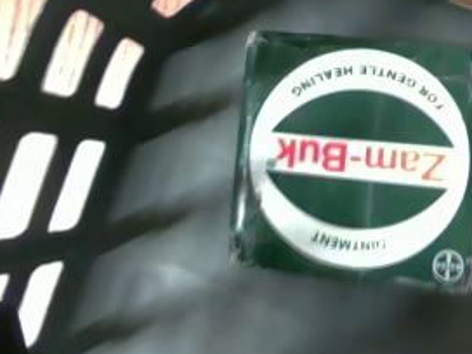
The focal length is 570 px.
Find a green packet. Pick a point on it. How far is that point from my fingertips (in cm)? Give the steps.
Where the fingertips would meet: pixel (281, 338), depth ≈ 9.5 cm
Green packet: pixel (361, 111), depth ≈ 15.1 cm
Ahead = object depth - fingertip depth = 15.1 - 9.5 = 5.6 cm
Right of the fingertips ≈ 2.1 cm
Down from the fingertips ≈ -4.1 cm
Distance = √(ahead² + right² + down²) = √(5.6² + 2.1² + (-4.1)²) = 7.3 cm
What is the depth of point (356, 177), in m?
0.15
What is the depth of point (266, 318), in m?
0.17
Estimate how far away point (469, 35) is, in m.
0.17
